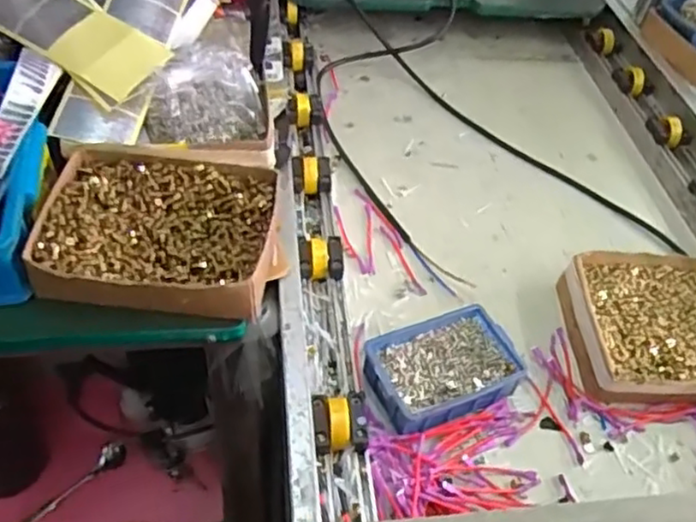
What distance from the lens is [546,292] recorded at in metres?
0.805

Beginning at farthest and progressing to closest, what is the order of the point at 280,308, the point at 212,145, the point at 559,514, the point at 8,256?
the point at 212,145 → the point at 280,308 → the point at 8,256 → the point at 559,514

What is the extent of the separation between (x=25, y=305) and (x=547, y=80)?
0.869 meters

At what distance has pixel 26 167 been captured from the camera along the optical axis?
65.8cm

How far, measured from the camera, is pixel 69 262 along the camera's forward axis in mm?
612

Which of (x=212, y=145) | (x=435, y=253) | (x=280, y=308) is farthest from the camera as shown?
(x=435, y=253)

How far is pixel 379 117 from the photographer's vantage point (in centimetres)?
104.0

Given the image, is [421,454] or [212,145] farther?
[212,145]

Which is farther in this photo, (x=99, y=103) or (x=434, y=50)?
(x=434, y=50)

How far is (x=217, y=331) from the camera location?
63.3 centimetres

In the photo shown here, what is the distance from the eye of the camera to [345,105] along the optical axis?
1.052 m

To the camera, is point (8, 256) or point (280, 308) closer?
point (8, 256)

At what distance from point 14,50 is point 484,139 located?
0.644 metres

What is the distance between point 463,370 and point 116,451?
21.08 inches

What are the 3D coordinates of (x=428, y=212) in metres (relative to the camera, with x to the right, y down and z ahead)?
(0.110, -0.066, 0.903)

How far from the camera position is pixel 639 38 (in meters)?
1.113

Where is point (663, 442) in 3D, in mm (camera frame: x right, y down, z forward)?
(326, 188, 674)

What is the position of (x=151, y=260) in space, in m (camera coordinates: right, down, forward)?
(-0.188, 0.000, 0.647)

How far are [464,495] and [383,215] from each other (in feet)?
1.330

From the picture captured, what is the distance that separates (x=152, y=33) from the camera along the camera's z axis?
829mm

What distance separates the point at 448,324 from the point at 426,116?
0.459m

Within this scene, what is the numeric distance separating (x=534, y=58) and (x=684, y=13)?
25.6 centimetres

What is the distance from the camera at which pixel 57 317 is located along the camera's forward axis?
0.625m
